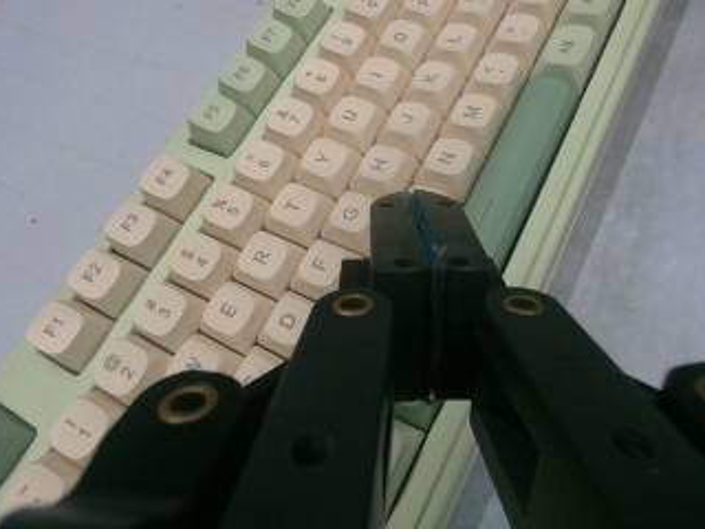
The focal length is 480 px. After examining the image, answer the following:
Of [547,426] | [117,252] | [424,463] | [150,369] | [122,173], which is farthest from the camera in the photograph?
[122,173]

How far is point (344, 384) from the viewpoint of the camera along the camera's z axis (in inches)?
2.45

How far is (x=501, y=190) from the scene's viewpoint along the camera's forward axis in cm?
13.7

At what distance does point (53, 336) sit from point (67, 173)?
0.122 m

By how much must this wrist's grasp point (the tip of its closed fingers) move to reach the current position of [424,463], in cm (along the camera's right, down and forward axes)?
(0.6, 5.5, 1.2)

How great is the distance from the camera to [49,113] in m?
0.264

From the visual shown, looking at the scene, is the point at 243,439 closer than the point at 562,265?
Yes

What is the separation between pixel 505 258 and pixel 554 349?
74 mm

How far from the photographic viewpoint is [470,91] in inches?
6.25

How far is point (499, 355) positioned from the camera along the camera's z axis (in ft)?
0.236

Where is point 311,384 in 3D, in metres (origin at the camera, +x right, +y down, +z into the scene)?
(-0.005, 0.016, 0.063)

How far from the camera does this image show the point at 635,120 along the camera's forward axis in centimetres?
16.6

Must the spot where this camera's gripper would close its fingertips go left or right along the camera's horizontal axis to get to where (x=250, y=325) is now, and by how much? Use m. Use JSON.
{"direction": "left", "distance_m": 0.042}

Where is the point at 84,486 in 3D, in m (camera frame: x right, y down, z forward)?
(-0.028, 0.024, 0.053)

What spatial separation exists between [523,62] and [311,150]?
3.06 inches

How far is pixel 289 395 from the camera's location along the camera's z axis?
0.201ft

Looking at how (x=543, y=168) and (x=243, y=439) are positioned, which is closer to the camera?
(x=243, y=439)

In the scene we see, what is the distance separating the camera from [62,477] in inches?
5.21

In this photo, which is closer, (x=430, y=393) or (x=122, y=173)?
(x=430, y=393)

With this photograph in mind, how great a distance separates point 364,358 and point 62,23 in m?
0.331

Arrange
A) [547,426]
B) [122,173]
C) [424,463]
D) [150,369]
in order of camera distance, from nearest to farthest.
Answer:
[547,426] → [424,463] → [150,369] → [122,173]

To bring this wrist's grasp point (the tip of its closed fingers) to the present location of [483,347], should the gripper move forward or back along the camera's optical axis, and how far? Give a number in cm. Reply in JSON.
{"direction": "back", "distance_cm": 2.9}

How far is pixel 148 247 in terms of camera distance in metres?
0.158

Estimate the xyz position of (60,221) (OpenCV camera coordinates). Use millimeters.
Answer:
(-132, -20, 226)

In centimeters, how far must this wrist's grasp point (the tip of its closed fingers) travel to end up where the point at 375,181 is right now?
4.7

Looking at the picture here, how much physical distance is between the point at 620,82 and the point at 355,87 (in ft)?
0.291

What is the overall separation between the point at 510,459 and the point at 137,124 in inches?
9.20
